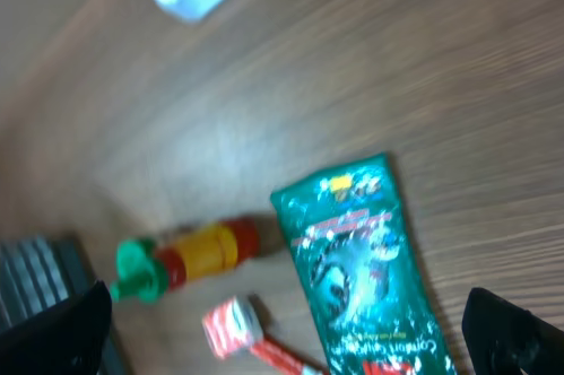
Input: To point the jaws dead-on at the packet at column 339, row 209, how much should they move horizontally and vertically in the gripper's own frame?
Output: 53 mm right and 123 mm down
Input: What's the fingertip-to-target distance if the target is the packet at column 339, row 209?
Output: 291 mm
